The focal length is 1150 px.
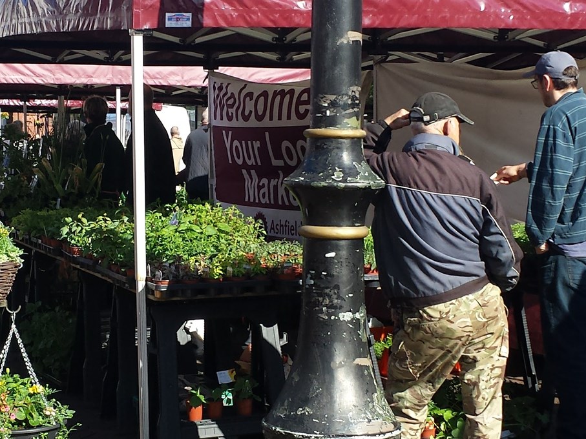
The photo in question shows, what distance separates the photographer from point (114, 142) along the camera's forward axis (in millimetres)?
7365

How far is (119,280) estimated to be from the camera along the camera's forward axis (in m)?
5.51

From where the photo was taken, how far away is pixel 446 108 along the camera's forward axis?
15.7 ft

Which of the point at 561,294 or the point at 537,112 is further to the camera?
the point at 537,112

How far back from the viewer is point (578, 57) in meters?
8.19

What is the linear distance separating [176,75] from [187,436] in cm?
657

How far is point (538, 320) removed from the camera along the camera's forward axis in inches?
260

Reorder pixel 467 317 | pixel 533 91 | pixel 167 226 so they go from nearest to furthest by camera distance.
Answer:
pixel 467 317 → pixel 167 226 → pixel 533 91

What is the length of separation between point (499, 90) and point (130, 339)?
9.30ft

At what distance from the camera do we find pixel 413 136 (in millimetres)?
4823

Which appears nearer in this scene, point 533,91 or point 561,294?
point 561,294

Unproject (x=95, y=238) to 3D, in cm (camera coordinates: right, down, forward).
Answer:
(-101, 10, 582)

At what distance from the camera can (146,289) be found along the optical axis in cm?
523

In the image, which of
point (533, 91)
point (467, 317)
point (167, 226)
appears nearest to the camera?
point (467, 317)

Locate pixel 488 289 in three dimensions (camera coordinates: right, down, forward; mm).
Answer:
(775, 279, 4655)

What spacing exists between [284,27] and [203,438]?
6.39 ft

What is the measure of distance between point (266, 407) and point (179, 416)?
55cm

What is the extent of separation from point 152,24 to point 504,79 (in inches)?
122

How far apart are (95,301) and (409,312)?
2515 mm

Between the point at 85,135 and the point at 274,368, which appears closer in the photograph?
the point at 274,368

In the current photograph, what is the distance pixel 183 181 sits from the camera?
12.3 metres

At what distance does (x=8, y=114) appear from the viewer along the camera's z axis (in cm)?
2100

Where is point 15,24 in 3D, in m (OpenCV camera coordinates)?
(-1.43, -1.01, 5.83)
